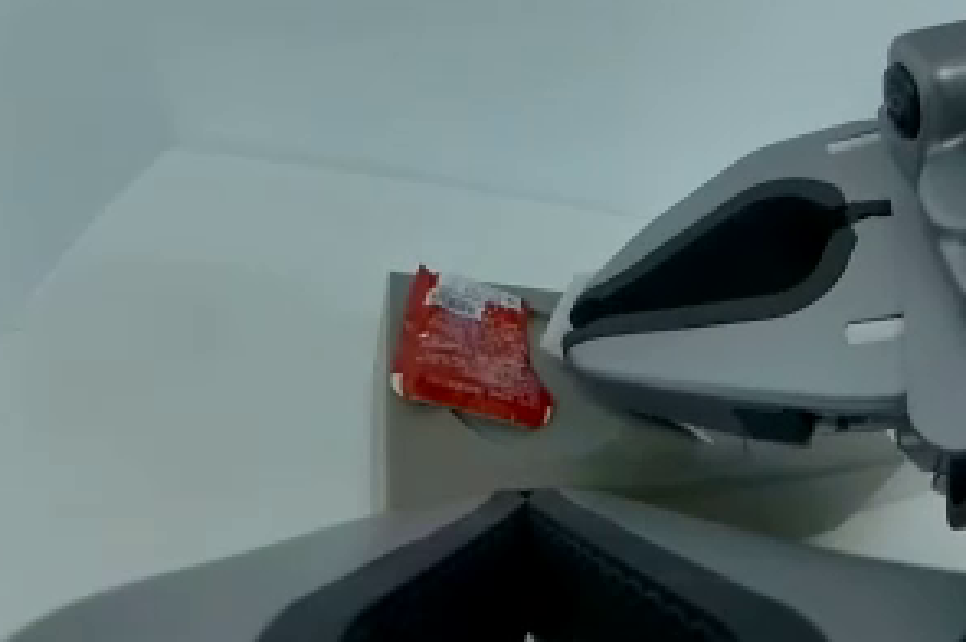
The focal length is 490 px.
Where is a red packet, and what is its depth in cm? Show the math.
Position in the image: (466, 348)
Edge pixels: (402, 331), (532, 363)
Span in the image = sqrt((532 - 402)^2 + (363 - 331)^2) = 134 px
True span: about 5.1 cm
Depth = focal length * true span / span in the image = 490 * 5.1 / 134 = 18.6 cm
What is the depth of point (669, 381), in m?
0.12
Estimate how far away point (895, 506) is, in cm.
25.7
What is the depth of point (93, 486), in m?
0.15
